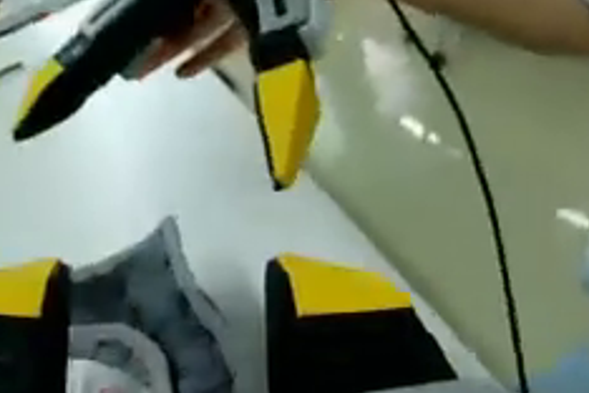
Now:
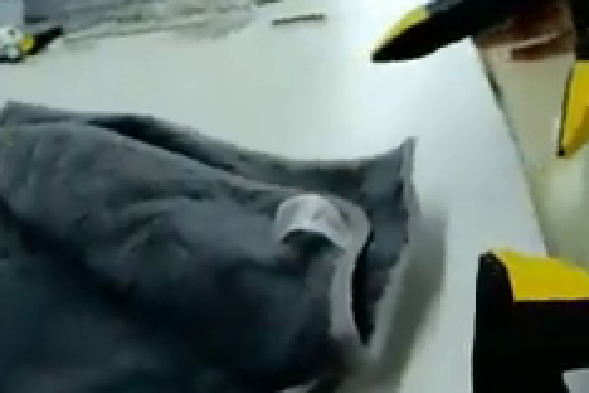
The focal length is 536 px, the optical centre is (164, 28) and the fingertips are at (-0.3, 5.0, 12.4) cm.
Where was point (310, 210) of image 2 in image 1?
[78, 390]
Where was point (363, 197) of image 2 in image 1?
[137, 314]
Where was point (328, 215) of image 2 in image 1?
[103, 387]
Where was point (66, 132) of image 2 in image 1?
out of view
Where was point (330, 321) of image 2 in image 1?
out of view
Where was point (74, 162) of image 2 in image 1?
out of view
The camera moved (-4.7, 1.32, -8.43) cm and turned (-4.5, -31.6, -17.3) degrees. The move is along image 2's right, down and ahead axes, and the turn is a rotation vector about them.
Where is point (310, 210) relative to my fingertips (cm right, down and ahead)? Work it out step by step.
Same point in image 1: (78, 390)
Lens distortion: too large to triangulate
Depth: about 23.3 cm
Right of the camera: about 6.8 cm
Down from the camera: about 8.5 cm
From the fingertips = (right, down, depth) - fingertips = (6.8, 8.5, 23.3) - (-0.3, 5.0, 12.4) = (7.1, 3.5, 10.9) cm
Between the fingers? no
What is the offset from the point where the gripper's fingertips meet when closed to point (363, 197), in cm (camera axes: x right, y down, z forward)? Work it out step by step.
Same point in image 1: (137, 314)
Lens distortion: large, but it has little effect on this depth
Corrected for the turn = (137, 314) rotated by (4.5, 31.6, 17.3) degrees = (358, 308)
Disparity in y = 308 - 197 = 111 px
Pixels from centre = 308 - 28 = 280 px
Depth = (focal length * move down - pixels from centre * move ahead) / disparity = (536 * 1.32 - 280 * (-8.43)) / 111 = (707.52 - (-2360.4)) / 111 = 3067.92 / 111 = 27.6 cm
Right of the camera: about 11.3 cm
Down from the camera: about 9.6 cm
From the fingertips = (right, down, depth) - fingertips = (11.3, 9.6, 27.6) - (-0.3, 5.0, 12.4) = (11.6, 4.6, 15.2) cm
Between the fingers? no
